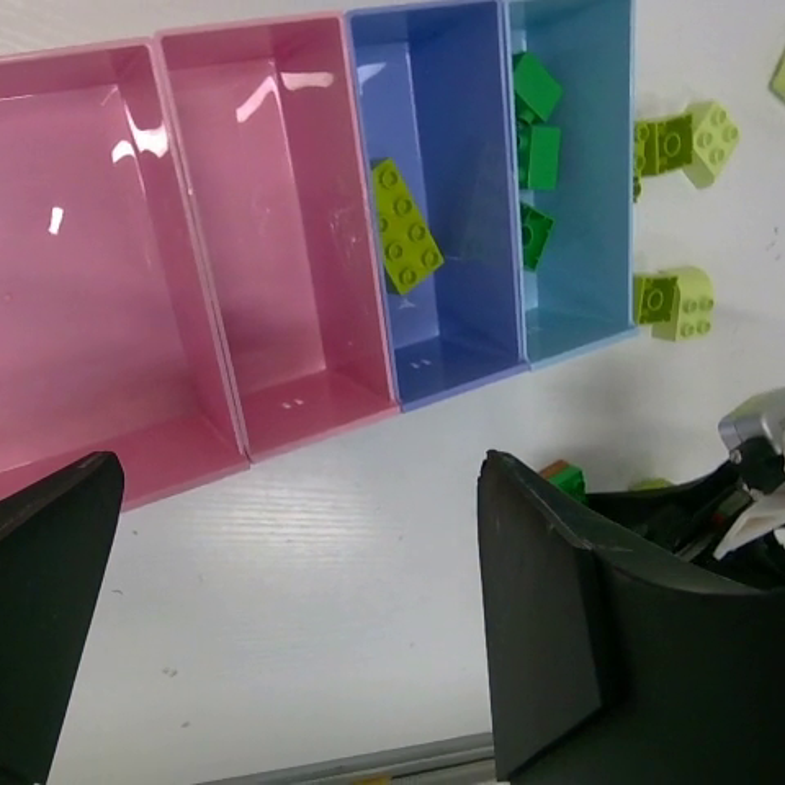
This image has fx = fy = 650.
Query: Relative to the gripper, how far over to the left or right is the darker blue bin located at column 434, row 82? In cm, please. Number only. Count right as positive.
Result: +7.0
Query: Check the distance from my fingertips to the adjoining pink bin located at column 262, row 105. In cm, please. Number only.
Result: 22.1
Query: Is the darker blue bin located at column 434, row 82 beyond where the jaws end up after a 44cm advance along their pointing direction?
Result: no
